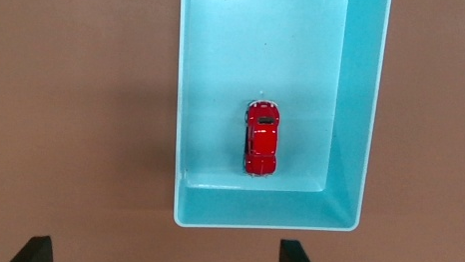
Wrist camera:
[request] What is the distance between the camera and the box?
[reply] 0.490 m, roughly.
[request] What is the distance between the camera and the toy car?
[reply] 0.505 m.
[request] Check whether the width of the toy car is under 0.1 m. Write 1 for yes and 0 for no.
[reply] 1
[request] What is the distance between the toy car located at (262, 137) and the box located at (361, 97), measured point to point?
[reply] Around 0.135 m.
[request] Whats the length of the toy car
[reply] around 0.101 m
